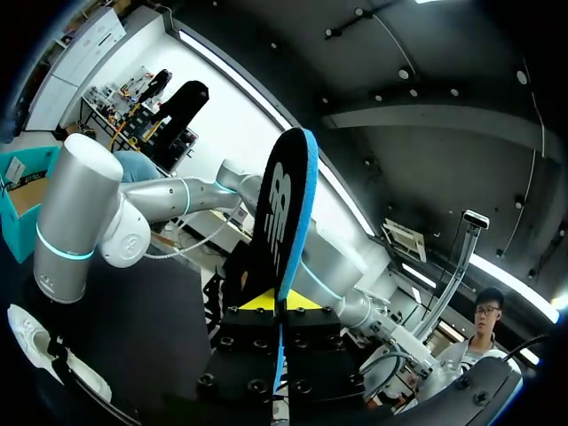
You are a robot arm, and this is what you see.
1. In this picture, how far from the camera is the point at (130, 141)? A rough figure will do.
1.8 m.
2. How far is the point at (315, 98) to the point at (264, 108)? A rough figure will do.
0.9 m.
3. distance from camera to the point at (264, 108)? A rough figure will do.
2.8 m.
